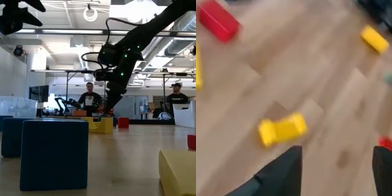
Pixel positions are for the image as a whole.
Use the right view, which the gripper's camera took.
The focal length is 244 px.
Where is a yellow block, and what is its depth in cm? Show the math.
Pixel: (282, 130)
Edges: (259, 135), (306, 123)
Size in pixels = sqrt((306 - 259)^2 + (135 - 123)^2) = 49 px
Real size: about 7.2 cm
Distance from the camera = focal length * real size / size in pixels = 244 * 7.2 / 49 = 35.9 cm
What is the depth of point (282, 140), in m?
0.37
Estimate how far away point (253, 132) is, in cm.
35.4
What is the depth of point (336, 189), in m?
0.39
